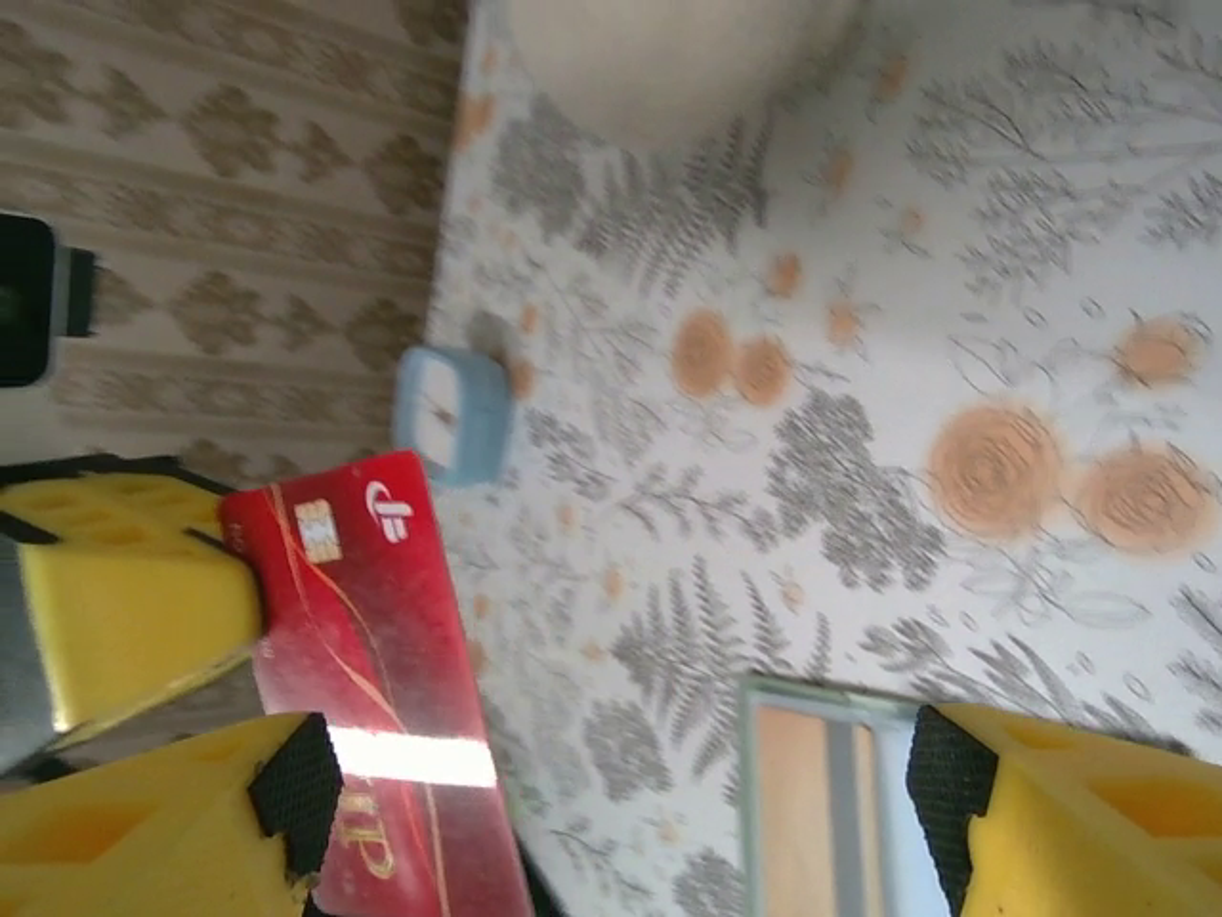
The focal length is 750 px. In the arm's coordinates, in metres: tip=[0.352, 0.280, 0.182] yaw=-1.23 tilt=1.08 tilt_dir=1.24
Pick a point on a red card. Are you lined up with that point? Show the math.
Red card: pixel (363, 648)
Where the gripper would land if it went straight down: (1168, 644)
Gap right in the picture ≈ -0.057 m
Gap up in the picture ≈ 0.009 m
Picture right, in the arm's axes = (cos(yaw), sin(yaw)) = (cos(-1.23), sin(-1.23)) = (0.334, -0.942)
Picture up, in the arm's axes = (-sin(yaw), cos(yaw)) = (0.942, 0.334)
Move = gap right × picture right + gap up × picture up = -0.057 × (0.334, -0.942) + 0.009 × (0.942, 0.334) = (-0.011, 0.057) m
Target = tip + move = (0.352, 0.280) + (-0.011, 0.057) = (0.341, 0.337) m
Length of the move = √((-0.011)² + 0.057²) = 0.058 m
Lined up (within 0.02 m)? 0.058 ≥ 0.02, so no
